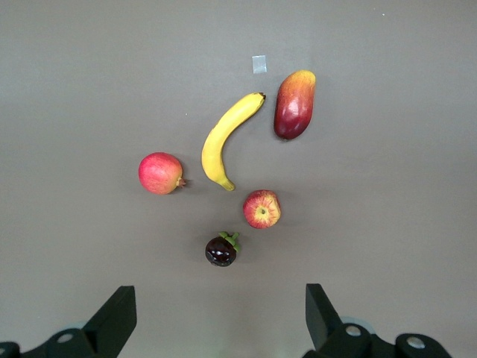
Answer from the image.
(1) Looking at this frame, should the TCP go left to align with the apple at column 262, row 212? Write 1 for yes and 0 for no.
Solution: 0
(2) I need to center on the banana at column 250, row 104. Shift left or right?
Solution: right
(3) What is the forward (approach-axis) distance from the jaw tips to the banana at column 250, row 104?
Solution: 357 millimeters
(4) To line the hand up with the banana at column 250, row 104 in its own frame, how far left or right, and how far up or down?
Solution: right by 27 millimeters and up by 168 millimeters
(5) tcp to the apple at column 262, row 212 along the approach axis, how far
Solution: 353 millimeters
